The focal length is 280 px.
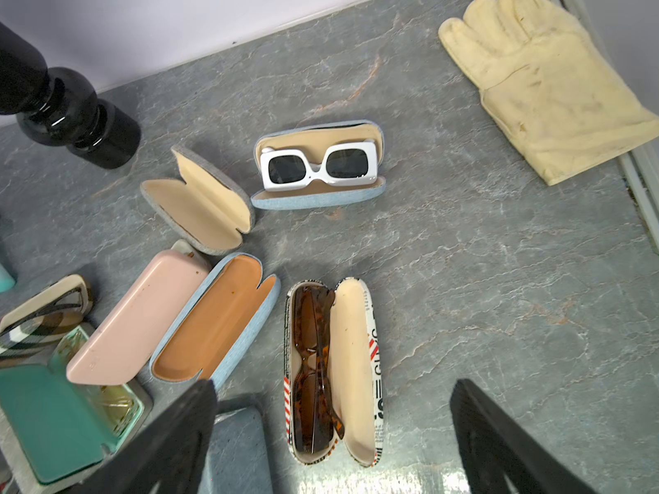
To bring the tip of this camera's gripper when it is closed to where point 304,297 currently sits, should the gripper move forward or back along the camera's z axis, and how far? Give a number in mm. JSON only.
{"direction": "forward", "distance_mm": 201}

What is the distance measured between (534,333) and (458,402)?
0.832ft

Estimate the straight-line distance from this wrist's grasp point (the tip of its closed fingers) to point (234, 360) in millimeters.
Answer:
223

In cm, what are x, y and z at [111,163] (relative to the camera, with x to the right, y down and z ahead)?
(-34.0, -12.2, 42.9)

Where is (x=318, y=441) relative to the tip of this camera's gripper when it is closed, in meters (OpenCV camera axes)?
(-0.011, 0.123, 0.169)

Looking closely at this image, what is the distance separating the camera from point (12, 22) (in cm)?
37.9

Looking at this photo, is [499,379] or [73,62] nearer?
[499,379]

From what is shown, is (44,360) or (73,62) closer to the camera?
(44,360)

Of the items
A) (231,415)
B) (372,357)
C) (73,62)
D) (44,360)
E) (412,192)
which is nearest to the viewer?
(372,357)

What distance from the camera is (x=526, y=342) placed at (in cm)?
27.8

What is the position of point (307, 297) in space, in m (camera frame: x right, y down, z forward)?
(-0.023, 0.050, 0.298)

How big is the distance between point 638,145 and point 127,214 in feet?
2.108

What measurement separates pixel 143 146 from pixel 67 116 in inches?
3.80

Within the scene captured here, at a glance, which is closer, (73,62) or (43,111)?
(43,111)

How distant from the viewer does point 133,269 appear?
1.304 feet

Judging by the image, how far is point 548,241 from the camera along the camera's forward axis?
292mm

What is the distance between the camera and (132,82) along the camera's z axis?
48.0 centimetres

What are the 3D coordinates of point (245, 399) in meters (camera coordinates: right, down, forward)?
(-0.097, 0.166, 0.327)

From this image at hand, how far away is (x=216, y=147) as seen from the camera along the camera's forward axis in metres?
0.411

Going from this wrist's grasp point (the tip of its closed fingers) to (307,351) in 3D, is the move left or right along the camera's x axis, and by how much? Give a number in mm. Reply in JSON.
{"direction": "left", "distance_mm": 22}

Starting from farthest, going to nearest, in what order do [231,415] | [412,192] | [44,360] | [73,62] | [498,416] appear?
[73,62] > [44,360] > [412,192] > [231,415] > [498,416]

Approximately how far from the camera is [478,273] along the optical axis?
30.0 cm

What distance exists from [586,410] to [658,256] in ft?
0.520

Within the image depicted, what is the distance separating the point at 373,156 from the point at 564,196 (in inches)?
8.23

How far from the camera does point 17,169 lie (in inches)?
19.44

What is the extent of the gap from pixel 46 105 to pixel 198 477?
0.459m

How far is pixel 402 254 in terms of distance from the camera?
0.321 meters
